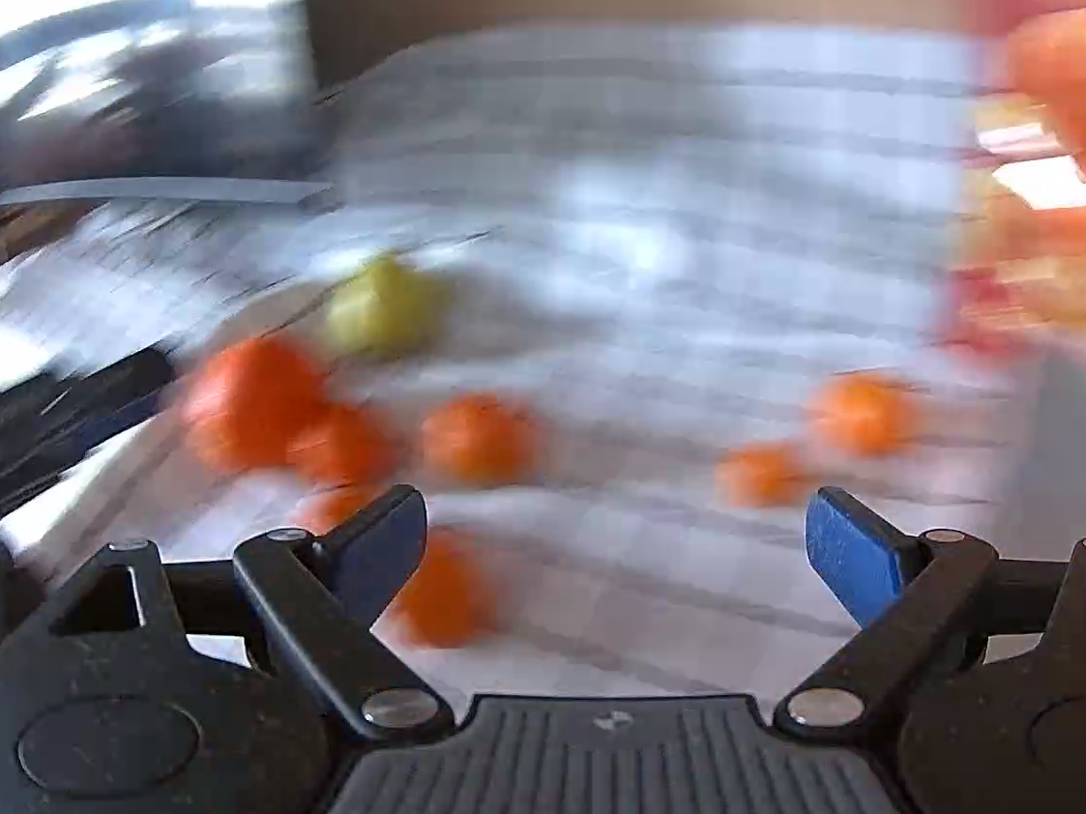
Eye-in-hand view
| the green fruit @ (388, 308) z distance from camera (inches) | 16.3 |
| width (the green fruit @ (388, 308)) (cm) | 6.9 |
